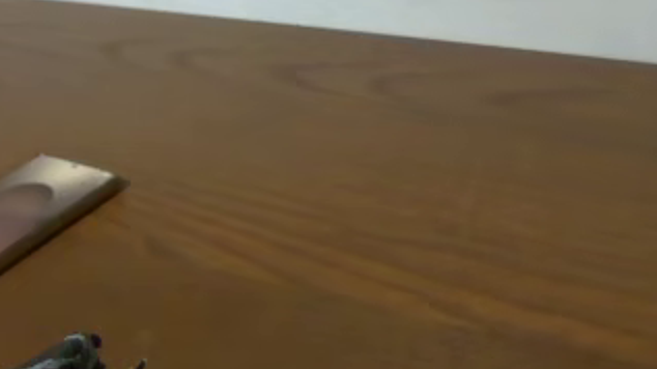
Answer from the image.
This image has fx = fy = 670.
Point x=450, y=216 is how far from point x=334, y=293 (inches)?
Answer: 3.5
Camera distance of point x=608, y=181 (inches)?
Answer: 16.3
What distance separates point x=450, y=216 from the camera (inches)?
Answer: 15.8
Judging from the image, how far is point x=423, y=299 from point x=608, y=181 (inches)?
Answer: 6.2
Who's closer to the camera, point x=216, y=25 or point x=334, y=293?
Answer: point x=334, y=293
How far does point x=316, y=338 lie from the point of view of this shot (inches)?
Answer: 13.1
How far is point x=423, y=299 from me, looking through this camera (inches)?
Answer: 13.7
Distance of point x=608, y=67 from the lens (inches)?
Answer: 21.6
